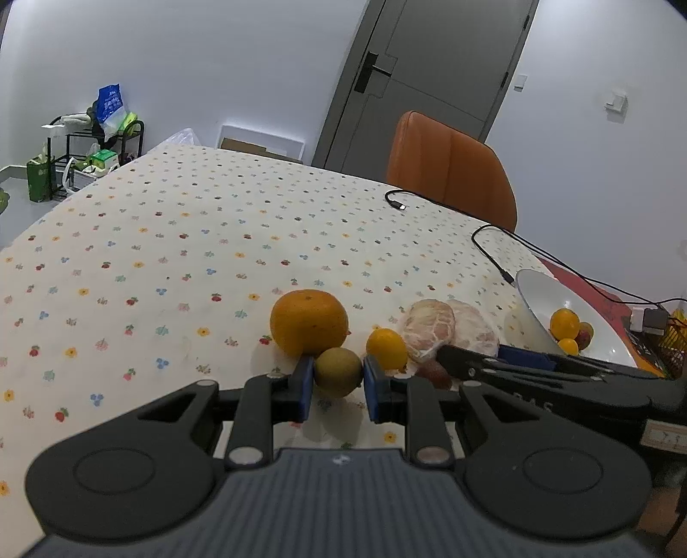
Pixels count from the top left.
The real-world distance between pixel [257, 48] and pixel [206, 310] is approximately 65.1 inches.
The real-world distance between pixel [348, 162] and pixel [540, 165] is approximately 39.7 inches.
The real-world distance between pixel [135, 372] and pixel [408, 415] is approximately 5.3 inches.
